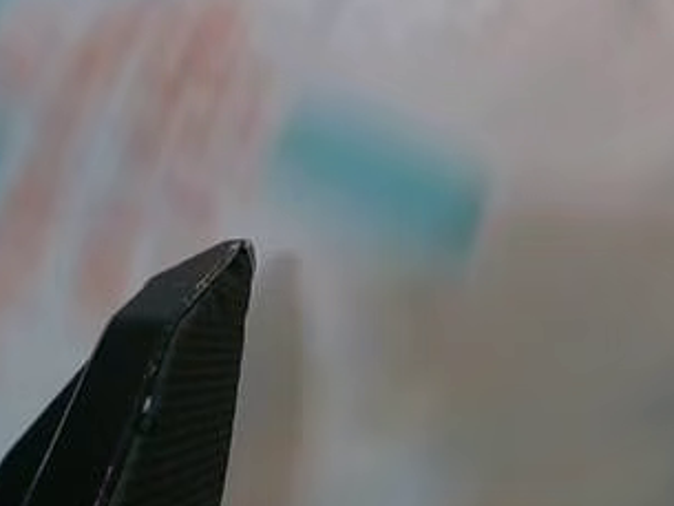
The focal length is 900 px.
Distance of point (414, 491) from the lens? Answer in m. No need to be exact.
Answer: 0.14 meters
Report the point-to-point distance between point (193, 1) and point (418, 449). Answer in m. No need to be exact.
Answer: 0.09 meters
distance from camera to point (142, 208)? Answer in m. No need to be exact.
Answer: 0.15 meters
